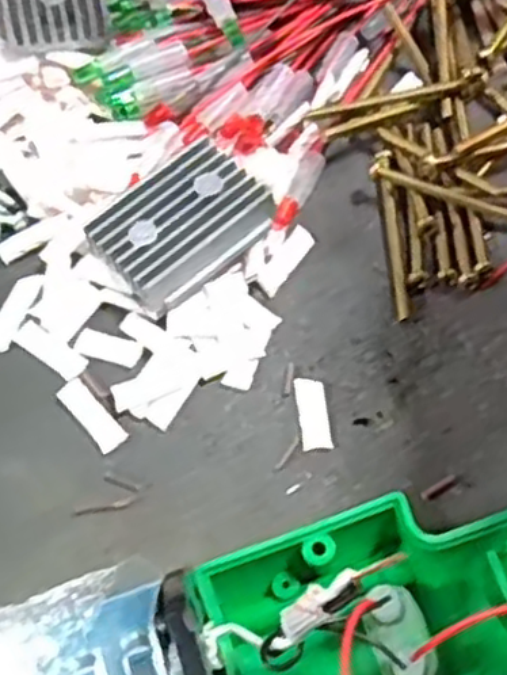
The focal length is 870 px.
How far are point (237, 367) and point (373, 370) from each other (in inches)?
1.47

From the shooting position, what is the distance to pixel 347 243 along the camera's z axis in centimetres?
25.8

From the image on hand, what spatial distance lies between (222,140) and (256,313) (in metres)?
0.06

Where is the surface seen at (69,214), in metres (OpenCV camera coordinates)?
(-0.052, -0.035, 0.258)

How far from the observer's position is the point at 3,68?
10.95 inches

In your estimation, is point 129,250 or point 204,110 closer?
point 129,250

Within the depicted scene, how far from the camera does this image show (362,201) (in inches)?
10.43

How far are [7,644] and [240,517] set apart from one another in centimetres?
6.5

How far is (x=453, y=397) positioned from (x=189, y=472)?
0.07 m

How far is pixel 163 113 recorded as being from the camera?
0.27 m

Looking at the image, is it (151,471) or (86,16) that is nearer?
(151,471)

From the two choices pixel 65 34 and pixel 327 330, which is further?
pixel 65 34

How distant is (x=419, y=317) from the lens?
0.25m

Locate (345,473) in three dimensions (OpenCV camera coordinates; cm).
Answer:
(2.4, 3.6, 22.8)

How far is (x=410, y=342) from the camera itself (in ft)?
0.80

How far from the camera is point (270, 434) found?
233mm

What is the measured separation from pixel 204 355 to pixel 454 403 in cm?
7.0

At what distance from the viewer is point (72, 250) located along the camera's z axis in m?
0.26

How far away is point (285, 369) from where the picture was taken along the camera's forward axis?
0.788ft

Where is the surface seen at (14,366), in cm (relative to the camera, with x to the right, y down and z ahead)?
(-6.4, 0.8, 24.4)

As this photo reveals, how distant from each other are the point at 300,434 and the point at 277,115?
0.10 meters
